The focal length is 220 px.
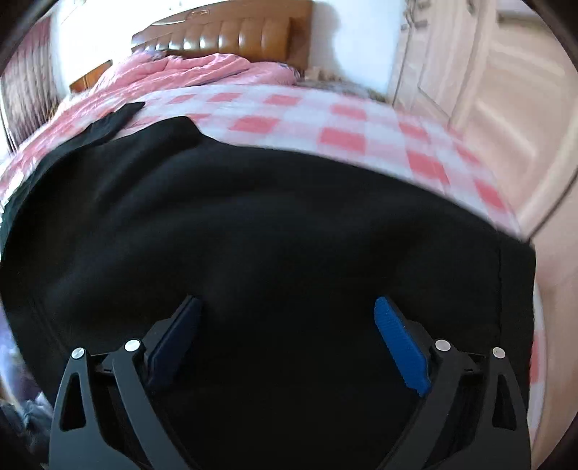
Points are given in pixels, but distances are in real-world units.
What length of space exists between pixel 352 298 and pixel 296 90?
0.41 m

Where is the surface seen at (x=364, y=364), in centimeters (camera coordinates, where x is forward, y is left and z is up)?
(9.3, -3.6, -6.0)

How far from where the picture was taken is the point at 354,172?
160 millimetres

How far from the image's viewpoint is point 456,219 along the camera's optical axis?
0.14m

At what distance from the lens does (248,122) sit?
26.4cm

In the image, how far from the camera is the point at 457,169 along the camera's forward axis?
0.24 meters

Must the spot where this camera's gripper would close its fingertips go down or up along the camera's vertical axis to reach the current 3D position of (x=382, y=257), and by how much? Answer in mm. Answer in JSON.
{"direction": "up", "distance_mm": 27}

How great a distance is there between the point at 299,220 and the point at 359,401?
0.11 metres

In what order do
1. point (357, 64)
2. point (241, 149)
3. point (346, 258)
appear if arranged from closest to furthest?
point (346, 258) → point (241, 149) → point (357, 64)

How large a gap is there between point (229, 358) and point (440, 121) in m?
0.72

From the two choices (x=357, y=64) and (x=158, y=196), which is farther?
(x=357, y=64)

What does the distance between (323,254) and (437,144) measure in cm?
31.5

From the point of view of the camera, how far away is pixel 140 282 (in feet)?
0.36

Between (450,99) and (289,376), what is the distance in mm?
696

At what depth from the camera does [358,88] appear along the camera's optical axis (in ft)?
4.04

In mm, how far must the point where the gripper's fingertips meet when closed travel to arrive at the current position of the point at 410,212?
98

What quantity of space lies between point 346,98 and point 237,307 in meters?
0.41

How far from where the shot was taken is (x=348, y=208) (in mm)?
141

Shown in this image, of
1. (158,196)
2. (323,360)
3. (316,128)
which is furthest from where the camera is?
(316,128)

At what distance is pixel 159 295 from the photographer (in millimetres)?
108

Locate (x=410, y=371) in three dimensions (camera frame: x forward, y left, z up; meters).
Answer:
(0.065, -0.045, -0.049)

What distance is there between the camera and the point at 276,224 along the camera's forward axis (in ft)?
0.43

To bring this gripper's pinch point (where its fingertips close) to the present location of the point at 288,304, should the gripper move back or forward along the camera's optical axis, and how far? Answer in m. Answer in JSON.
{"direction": "back", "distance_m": 0.021}

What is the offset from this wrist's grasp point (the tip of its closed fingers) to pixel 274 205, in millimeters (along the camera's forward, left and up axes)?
(11, 11, 59)

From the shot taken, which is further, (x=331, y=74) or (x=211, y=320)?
(x=331, y=74)

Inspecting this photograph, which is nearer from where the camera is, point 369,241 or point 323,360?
point 323,360

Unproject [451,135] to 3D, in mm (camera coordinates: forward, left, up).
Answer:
(325, -322, 212)
